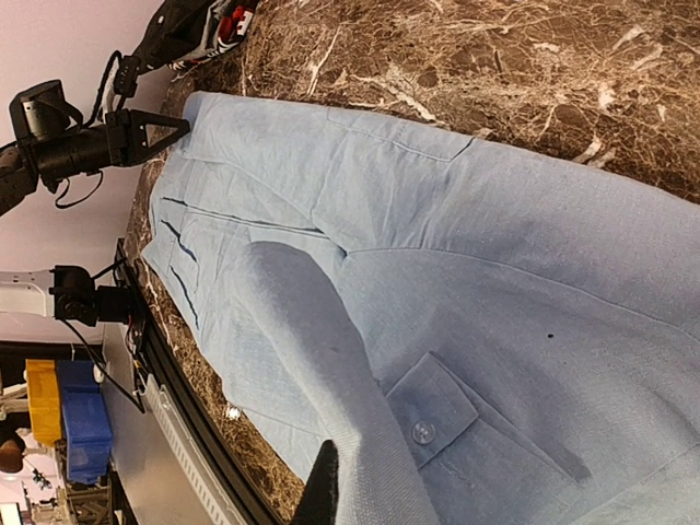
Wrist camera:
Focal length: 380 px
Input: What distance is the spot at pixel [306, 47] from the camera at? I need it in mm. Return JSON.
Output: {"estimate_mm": 316}
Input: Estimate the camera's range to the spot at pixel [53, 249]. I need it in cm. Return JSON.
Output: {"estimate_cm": 62.4}
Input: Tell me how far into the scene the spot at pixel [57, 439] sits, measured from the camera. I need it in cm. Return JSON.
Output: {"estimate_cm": 66.3}
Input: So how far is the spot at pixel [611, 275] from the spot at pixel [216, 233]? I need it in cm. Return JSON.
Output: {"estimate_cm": 33.8}
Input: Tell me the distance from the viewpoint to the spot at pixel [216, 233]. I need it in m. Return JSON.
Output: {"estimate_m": 0.365}
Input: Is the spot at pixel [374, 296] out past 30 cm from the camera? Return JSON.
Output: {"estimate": false}
